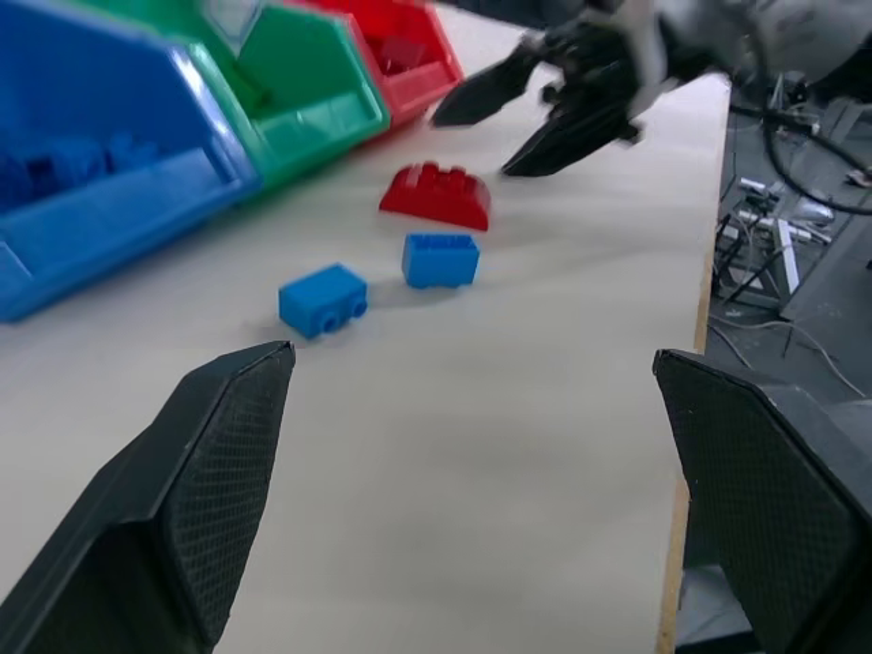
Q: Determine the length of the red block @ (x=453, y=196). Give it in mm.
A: 55
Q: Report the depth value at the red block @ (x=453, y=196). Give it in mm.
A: 287
